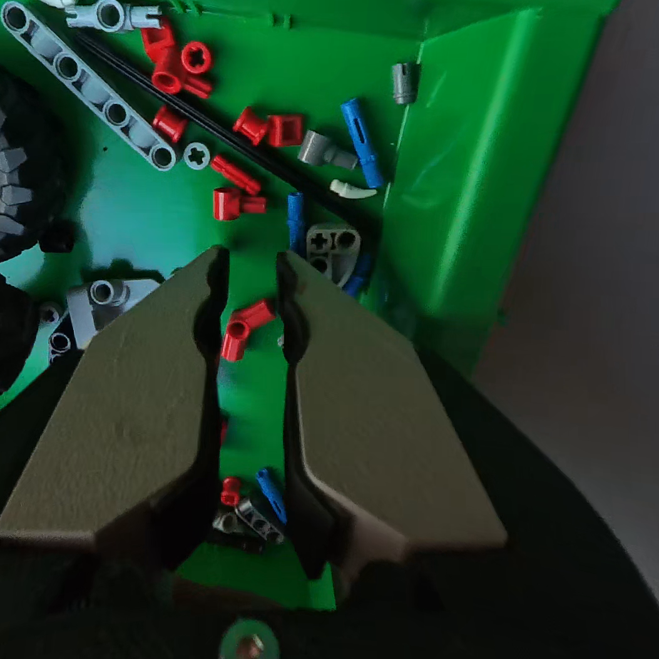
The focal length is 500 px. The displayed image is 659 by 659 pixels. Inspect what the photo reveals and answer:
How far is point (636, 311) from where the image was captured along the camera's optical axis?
6.88 inches

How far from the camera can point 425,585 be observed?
65 mm

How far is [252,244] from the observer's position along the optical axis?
5.96 inches

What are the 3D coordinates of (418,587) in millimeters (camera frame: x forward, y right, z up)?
(66, 10, -31)

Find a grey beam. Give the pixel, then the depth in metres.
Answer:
(88, 84), 0.121 metres

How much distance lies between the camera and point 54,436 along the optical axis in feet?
0.239

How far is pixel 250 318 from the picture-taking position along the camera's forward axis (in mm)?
155

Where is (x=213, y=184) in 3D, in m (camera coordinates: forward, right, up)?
(0.142, -0.036, 0.043)

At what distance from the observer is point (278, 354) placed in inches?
6.69

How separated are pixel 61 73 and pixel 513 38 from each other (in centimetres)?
10.6

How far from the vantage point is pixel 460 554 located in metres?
0.068

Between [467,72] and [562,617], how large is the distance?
0.093 meters

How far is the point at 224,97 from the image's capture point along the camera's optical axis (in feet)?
0.428

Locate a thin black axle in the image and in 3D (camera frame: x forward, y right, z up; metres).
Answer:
[226, 136], at (0.131, -0.030, 0.053)

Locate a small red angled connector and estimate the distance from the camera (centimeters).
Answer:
(242, 328), 16.1 centimeters
